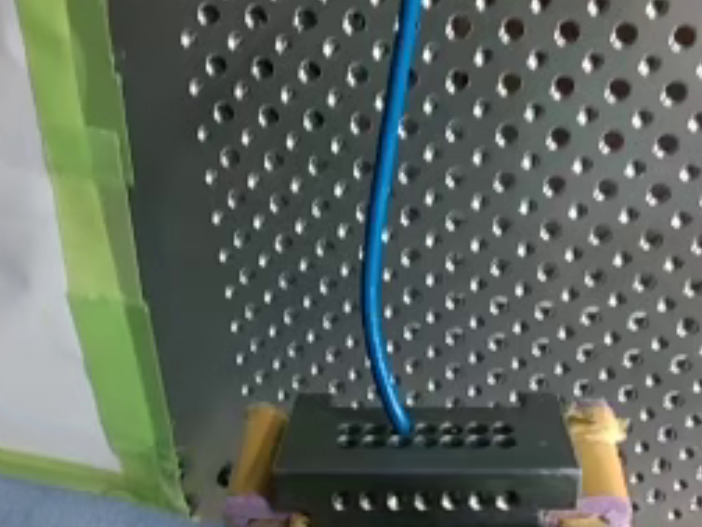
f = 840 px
nearer the camera? pixel (112, 480) or pixel (238, 235)
pixel (238, 235)
From where this photo was taken, how far away is pixel (310, 85), in inches? Just the number.
13.5
How far back from the lens is pixel (29, 252), in inches? Just the number.
17.0
